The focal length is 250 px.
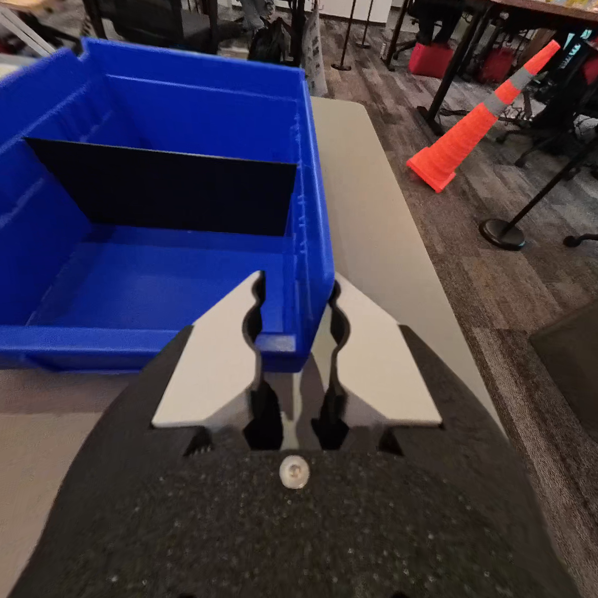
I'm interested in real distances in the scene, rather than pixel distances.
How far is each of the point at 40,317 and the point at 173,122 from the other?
24.1cm

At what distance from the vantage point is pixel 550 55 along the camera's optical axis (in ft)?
3.715

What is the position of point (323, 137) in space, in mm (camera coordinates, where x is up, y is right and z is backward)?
(261, 39, -406)

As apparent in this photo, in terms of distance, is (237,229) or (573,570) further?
(573,570)

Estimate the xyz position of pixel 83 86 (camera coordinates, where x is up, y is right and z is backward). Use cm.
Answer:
(19.5, -19.7, -23.0)

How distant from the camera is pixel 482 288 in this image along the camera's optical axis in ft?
3.888

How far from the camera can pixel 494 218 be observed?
5.035 ft

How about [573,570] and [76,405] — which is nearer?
[76,405]

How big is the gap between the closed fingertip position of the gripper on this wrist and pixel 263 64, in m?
0.248

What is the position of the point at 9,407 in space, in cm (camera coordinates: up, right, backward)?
(-6.5, -17.4, -15.1)

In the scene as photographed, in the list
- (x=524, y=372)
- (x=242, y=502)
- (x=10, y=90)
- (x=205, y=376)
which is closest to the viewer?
(x=242, y=502)

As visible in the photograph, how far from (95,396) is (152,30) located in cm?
163.8

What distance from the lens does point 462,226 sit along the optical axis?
1448mm

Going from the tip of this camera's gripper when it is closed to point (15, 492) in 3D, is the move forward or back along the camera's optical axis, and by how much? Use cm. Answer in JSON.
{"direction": "back", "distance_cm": 2.2}

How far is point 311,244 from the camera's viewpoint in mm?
133

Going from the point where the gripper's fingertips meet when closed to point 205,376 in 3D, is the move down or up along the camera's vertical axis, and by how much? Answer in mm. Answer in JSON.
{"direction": "down", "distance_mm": 38}

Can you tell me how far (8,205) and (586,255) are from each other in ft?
7.278

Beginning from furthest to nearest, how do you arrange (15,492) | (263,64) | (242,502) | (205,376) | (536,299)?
(536,299) > (263,64) > (15,492) > (205,376) > (242,502)

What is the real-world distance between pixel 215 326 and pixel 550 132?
3.151m

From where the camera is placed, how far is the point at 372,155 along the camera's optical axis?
0.391 m

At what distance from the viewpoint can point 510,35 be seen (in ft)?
11.094

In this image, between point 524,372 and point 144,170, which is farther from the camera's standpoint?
point 524,372

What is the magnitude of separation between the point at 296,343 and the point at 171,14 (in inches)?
61.75

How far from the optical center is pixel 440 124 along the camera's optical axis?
2.319 m

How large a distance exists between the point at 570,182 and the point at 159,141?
286.0 cm

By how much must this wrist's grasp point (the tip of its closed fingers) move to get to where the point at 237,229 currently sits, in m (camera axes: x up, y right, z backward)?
(0.054, -0.060, -0.098)

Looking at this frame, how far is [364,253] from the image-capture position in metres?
0.264
